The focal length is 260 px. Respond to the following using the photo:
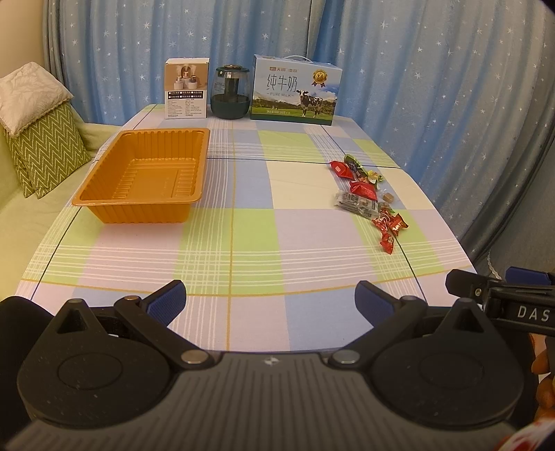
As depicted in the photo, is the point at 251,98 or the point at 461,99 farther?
the point at 461,99

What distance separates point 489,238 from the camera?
3.491 ft

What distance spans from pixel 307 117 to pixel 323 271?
0.59 metres

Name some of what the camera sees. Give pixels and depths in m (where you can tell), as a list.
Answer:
- dark glass jar (231, 92)
- milk carton box (295, 92): 0.731 m
- empty orange tray (146, 173): 0.490 m
- small white box (187, 88): 0.676 m

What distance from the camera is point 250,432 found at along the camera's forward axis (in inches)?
1.45

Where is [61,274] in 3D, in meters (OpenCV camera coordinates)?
(-0.309, 0.082, 0.284)

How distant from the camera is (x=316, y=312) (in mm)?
312

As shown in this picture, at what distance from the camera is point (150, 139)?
0.51 m

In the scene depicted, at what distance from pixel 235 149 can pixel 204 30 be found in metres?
0.67

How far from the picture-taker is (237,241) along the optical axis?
1.275 ft

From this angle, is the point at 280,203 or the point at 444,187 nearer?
the point at 280,203

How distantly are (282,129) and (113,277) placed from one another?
23.79 inches

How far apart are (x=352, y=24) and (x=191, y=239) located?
0.91m

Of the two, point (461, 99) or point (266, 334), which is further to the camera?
point (461, 99)

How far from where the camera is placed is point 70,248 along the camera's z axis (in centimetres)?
32.1

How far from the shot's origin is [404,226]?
44.4 cm

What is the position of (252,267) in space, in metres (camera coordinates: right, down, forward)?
(-0.025, 0.067, 0.354)

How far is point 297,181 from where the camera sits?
53.1 centimetres
